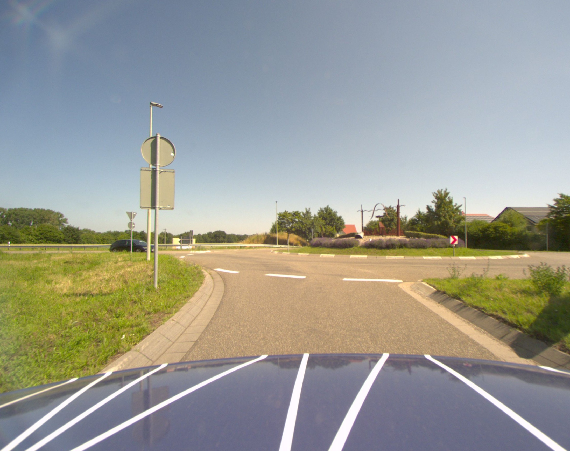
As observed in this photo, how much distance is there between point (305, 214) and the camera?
49.7m

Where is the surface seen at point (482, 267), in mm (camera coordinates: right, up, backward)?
(9226, -1917, -10048)

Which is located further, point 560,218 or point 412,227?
point 412,227

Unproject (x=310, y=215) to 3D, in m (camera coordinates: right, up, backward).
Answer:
(5.71, 2.16, -50.85)

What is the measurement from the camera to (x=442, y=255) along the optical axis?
1492cm

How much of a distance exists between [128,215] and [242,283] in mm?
15921

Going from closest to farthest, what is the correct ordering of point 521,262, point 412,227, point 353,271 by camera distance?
1. point 353,271
2. point 521,262
3. point 412,227

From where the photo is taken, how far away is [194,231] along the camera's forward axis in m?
26.8

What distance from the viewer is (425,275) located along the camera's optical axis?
8.21m

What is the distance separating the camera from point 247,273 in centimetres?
1008

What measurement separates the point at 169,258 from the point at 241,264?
4.20 m

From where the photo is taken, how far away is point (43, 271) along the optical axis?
12.7 meters

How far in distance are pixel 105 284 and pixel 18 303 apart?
2.26 meters

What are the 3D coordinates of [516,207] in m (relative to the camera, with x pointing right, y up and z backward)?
(46.49, 3.70, -43.19)

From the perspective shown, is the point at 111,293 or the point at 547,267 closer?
the point at 111,293

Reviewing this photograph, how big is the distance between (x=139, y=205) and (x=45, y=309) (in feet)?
10.8

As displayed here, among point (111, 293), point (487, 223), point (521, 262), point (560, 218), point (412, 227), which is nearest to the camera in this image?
point (111, 293)

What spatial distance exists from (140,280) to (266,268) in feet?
16.1

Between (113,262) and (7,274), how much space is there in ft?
12.4

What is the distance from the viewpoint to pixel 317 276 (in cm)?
847

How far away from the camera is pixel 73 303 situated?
636 cm

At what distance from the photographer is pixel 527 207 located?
42.9 m

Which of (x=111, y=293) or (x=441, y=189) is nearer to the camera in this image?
(x=111, y=293)
